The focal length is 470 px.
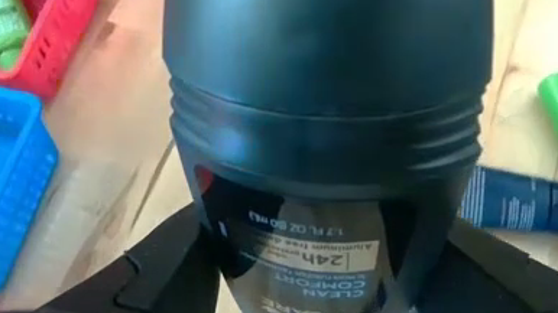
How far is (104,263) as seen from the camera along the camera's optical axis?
0.268m

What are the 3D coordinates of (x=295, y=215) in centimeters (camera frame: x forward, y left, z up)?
(7.2, -0.3, -0.9)

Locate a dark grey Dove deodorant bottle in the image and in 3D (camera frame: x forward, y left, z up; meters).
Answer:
(324, 88), at (0.061, -0.006, 0.009)

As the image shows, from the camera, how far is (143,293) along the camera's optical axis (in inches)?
2.49

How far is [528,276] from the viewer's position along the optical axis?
0.070m

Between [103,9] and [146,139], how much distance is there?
10.8cm

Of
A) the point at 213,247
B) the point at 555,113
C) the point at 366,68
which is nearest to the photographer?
the point at 366,68

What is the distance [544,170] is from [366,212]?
24.7 cm

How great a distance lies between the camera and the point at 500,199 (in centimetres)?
24.7

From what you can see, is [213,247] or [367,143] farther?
[213,247]

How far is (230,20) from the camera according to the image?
0.202ft

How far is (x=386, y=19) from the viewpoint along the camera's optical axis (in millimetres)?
58

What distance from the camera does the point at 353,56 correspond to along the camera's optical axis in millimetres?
60

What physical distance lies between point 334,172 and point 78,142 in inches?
10.38

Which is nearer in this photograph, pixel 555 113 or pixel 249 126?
pixel 249 126

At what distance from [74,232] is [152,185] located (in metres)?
0.053

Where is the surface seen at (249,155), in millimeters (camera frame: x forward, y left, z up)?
(68, 4, 0)

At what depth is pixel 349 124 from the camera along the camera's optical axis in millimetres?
63
